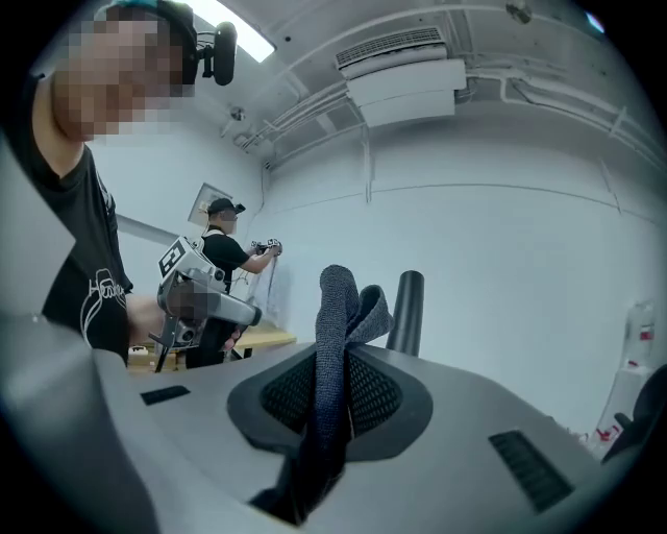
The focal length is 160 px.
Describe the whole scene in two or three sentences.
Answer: The camera looks out over a grey device with black mesh-like pads, which has a dark, folded, fabric-like strip at its centre. On the left, a person in a black top and headgear stands close by with a handheld device, and another person in dark clothes and a cap works farther back. The room has plain white walls, with pipes, an air-conditioning unit and a bright light overhead.
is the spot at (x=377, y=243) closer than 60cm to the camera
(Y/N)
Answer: N
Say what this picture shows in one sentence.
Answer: A fisheye view of a white-walled room shows a gripper holding a strip of dark fabric-like material, with two people wearing headgear on the left.
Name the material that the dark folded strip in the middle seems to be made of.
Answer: Woven or knitted fabric
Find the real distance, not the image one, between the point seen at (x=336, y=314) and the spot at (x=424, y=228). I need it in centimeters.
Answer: 120.1cm
